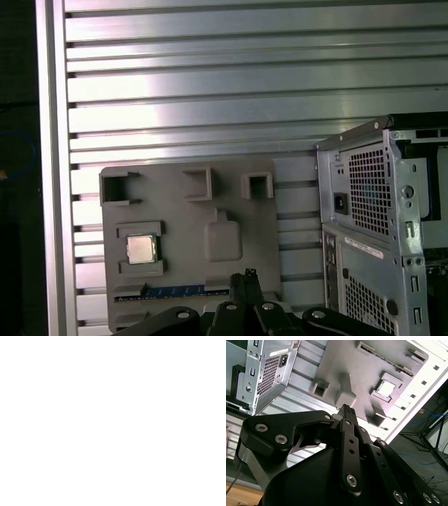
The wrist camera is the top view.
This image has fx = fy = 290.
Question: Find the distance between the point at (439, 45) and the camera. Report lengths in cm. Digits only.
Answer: 39

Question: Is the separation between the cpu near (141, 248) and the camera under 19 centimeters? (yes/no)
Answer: no

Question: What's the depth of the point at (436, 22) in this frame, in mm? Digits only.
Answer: 388

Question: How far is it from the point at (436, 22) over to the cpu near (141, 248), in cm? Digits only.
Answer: 49

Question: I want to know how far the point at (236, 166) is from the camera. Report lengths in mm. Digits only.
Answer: 370

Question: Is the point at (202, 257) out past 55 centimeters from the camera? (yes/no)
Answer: no

